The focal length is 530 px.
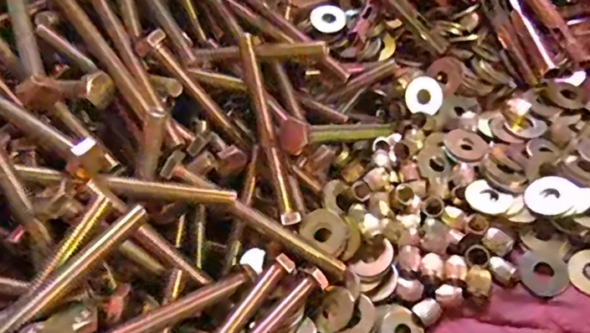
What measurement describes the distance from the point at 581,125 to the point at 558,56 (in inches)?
1.84

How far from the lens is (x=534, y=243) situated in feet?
0.93

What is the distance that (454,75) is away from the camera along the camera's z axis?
1.122ft

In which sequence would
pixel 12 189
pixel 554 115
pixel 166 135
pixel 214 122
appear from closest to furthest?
pixel 12 189 → pixel 166 135 → pixel 214 122 → pixel 554 115

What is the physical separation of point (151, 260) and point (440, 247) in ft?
0.49

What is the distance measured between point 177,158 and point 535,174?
0.649 feet

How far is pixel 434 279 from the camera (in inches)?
10.66

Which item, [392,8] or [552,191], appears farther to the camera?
[392,8]

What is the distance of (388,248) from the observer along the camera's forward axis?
27.8 centimetres

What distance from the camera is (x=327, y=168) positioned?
0.32 metres

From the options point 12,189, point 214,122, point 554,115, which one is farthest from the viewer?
point 554,115

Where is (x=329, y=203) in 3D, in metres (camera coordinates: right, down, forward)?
(0.020, 0.022, 0.308)

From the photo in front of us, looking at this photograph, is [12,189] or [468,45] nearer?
[12,189]

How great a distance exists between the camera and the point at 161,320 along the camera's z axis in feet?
0.75

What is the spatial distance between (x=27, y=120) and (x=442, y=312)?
0.723 ft

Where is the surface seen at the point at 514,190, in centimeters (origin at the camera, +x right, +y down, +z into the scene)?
(12.2, 1.4, 29.2)

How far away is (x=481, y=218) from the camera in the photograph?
11.15 inches

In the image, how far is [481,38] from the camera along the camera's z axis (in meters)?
0.36

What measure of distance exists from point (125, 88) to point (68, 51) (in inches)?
1.61

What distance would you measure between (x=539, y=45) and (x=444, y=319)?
0.19 m

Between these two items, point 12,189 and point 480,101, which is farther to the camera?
point 480,101

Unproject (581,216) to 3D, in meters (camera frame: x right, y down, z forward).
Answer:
(0.150, 0.026, 0.275)

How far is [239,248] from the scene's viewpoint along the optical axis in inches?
11.19
